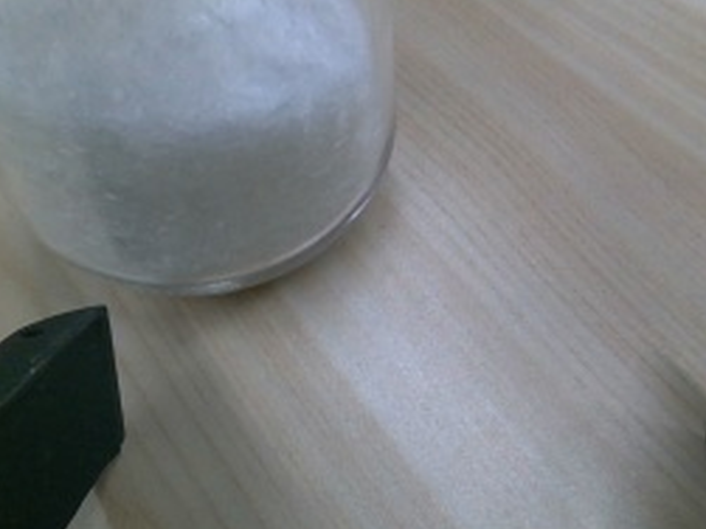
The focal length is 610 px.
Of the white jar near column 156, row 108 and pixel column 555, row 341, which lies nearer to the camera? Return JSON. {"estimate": "white jar near column 156, row 108"}
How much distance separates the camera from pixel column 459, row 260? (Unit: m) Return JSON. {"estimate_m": 0.161}
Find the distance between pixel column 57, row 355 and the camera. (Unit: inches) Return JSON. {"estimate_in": 3.2}
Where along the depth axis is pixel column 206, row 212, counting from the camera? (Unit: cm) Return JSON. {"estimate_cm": 12.3}
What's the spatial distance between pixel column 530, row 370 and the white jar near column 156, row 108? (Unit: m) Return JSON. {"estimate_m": 0.101}
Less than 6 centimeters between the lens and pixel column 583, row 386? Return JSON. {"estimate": false}
